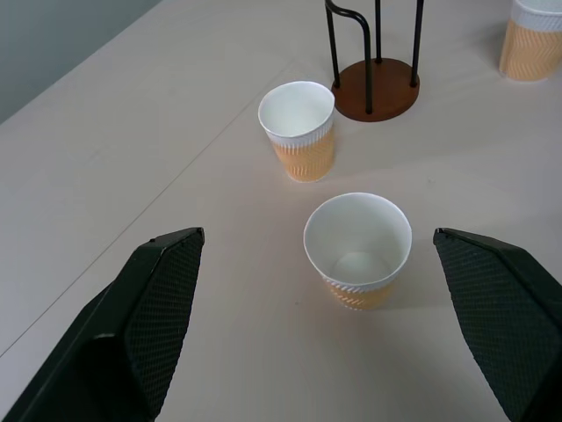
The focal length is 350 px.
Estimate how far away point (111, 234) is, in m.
0.411
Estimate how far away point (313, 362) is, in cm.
28.6
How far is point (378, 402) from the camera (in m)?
0.260
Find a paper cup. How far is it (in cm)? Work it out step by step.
Position in the image: (295, 113)
Endpoints: (296, 82), (296, 179)
Apparent span = 179 - 82 = 97 px
Physical span: about 9.8 cm
Depth = focal length * physical span / apparent span = 350 * 9.8 / 97 = 35.4 cm
